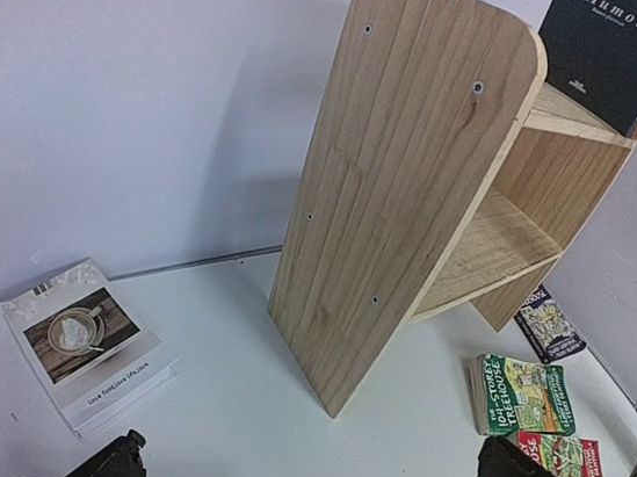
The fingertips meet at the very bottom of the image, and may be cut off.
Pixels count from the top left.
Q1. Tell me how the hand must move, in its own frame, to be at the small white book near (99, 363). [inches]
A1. left 10.2; down 7.9; forward 10.3

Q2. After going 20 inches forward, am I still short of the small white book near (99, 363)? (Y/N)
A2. N.

